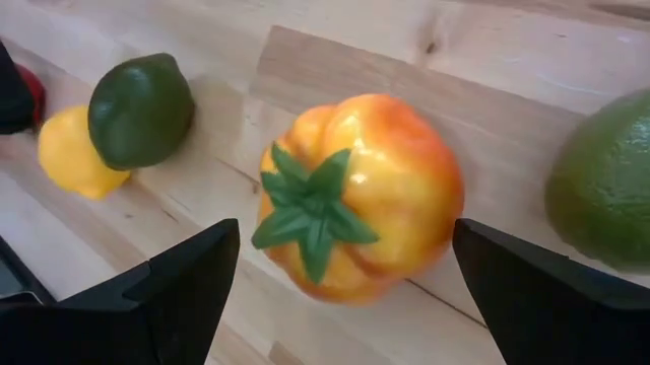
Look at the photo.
Suppose the lime and the orange-yellow pepper at pixel 354,193 were shifted, keeping their distances from the camera, so it looked straight through both. Which would be in front, the orange-yellow pepper at pixel 354,193 or the lime?
The orange-yellow pepper
Splitting the image with a vertical line between the orange-yellow pepper at pixel 354,193 and the lemon, is the orange-yellow pepper at pixel 354,193 in the right or left part?
Right
Were the wrist camera rolled upside down about its lens axis, would the lime show up to the left or right of the orange-yellow pepper at pixel 354,193?
Right
To get rid of the lemon with a single half-width crop, which side should I cut away, left or right?
Left
If a scanner read this picture from top to bottom, which of the lime or the orange-yellow pepper at pixel 354,193 would get scanned first?
The lime
